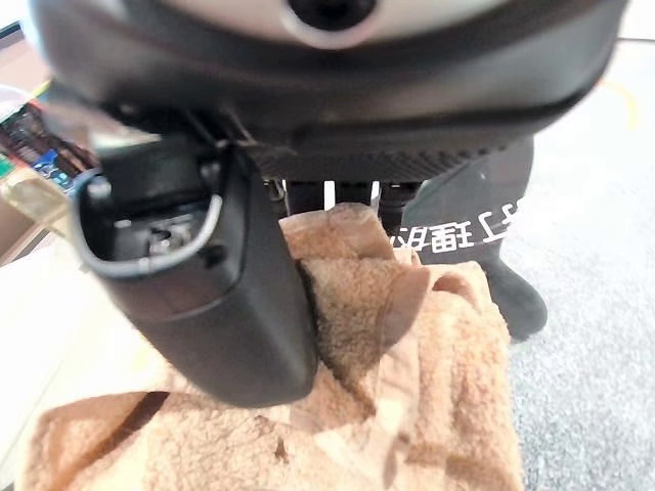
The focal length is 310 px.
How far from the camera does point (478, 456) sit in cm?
8.3

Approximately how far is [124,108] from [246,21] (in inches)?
1.03

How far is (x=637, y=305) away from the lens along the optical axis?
455 millimetres

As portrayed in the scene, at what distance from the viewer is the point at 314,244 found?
0.103 meters

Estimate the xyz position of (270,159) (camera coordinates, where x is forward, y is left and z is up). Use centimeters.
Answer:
(7.0, 1.2, 2.2)

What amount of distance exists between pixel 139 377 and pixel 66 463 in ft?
0.105

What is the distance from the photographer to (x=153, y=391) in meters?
0.092

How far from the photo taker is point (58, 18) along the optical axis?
4.2 cm

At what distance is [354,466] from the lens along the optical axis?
87 millimetres

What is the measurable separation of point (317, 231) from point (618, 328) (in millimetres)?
558

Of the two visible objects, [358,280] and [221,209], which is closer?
[221,209]

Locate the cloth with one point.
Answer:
[441,389]

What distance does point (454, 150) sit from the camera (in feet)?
0.206

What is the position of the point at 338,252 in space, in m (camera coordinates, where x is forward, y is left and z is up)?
(0.102, -0.005, 0.001)

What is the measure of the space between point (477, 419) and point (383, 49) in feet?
0.303

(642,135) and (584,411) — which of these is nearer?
(584,411)

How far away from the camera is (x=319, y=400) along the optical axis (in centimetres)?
9.0
